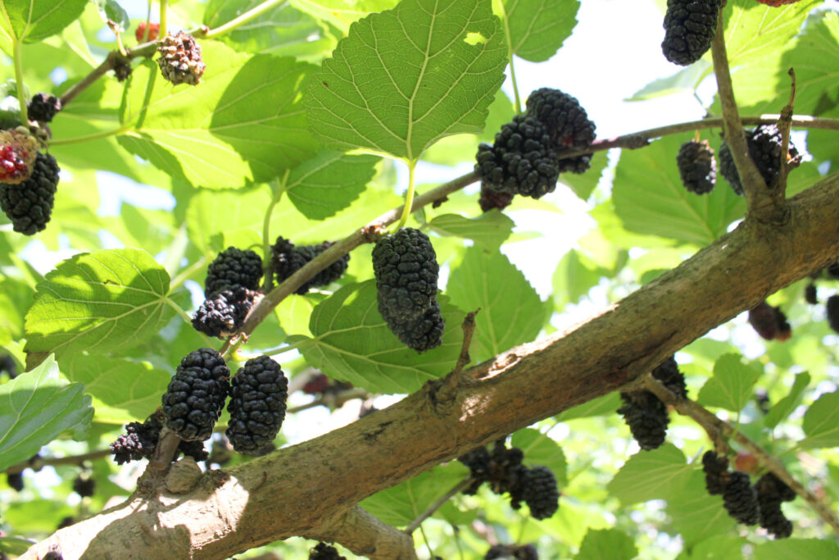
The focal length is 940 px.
<question>Ignore everything else; how wide is the twig located at (737, 138)? [cm] Answer in a sentence.</question>
<answer>I'd estimate 0.4 cm.</answer>
<question>Which of these is closer to the viewer: the mulberry stem located at (409, 195) or the green leaf located at (219, 118)? Answer in a sentence.</question>
<answer>The mulberry stem is nearer the lens.</answer>
<question>What does the green leaf located at (219, 118) measure across? [cm] Tell me briefly.</question>
<answer>Something like 5.0 cm.</answer>
<question>To grasp the ripe black mulberry located at (409, 288), what opening width is needed? [cm] Tell me briefly.</question>
<answer>Just about 1.3 cm.</answer>
<question>how long the mulberry stem located at (409, 195) in real life
[cm] Answer in a sentence.</question>
<answer>My estimate is 1.6 cm.</answer>
<question>please estimate depth for the twig located at (737, 138)
[cm] Answer in a sentence.</question>
<answer>I'd say 21.8 cm.</answer>
